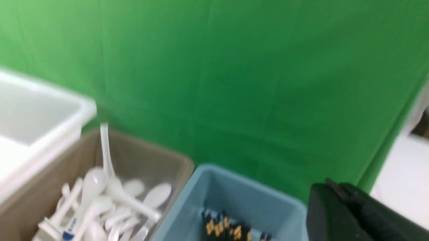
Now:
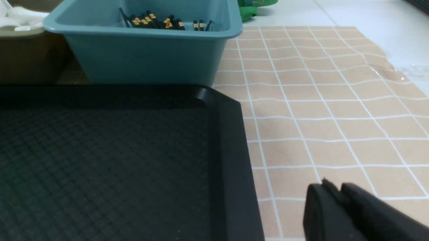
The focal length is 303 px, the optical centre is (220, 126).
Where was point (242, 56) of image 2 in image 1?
out of view
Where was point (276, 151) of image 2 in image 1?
out of view
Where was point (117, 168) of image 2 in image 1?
out of view
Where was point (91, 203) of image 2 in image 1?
out of view
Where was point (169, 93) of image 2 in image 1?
out of view
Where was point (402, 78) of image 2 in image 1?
out of view
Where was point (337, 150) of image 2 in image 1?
out of view
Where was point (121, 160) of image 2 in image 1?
out of view
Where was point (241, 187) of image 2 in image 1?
out of view
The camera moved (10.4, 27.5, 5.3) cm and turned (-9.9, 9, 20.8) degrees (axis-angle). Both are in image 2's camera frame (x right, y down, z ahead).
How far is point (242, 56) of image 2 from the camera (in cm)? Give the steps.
In image 1: out of view, so can't triangulate
Depth ≈ 49.8 cm
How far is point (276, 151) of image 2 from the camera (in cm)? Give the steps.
In image 1: out of view, so can't triangulate
Depth ≈ 32.5 cm
